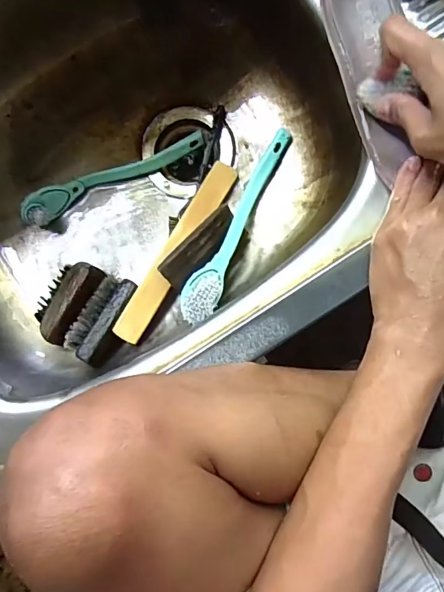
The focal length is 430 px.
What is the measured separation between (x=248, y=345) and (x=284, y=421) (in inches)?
2.95

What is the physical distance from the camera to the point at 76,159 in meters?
0.532

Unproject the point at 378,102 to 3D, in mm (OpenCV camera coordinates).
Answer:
(124, -153, 339)

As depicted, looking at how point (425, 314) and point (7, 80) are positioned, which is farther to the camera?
point (7, 80)

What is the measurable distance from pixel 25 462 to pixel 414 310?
26.4cm

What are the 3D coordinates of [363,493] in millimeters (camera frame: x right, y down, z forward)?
(90, 126, 272)

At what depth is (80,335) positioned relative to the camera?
1.539 ft

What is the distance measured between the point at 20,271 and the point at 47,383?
15.9cm

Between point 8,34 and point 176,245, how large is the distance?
0.286 meters

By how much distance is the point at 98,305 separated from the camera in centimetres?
47.5

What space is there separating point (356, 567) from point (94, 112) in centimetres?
53.2

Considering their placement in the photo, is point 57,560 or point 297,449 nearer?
point 57,560

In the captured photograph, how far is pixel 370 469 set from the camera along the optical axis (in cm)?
27.7

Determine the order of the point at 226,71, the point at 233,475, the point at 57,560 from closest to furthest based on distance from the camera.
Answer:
the point at 57,560 < the point at 233,475 < the point at 226,71

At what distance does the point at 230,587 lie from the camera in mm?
273

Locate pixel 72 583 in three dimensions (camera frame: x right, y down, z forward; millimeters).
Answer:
(-75, 143, 213)

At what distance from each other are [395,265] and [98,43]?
43.4cm

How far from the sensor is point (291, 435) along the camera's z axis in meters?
0.298

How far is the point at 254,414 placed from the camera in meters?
0.287

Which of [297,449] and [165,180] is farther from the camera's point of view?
[165,180]

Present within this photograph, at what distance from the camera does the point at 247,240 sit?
495 millimetres

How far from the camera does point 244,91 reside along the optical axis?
0.502 m

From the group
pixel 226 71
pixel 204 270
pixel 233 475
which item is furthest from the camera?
pixel 226 71
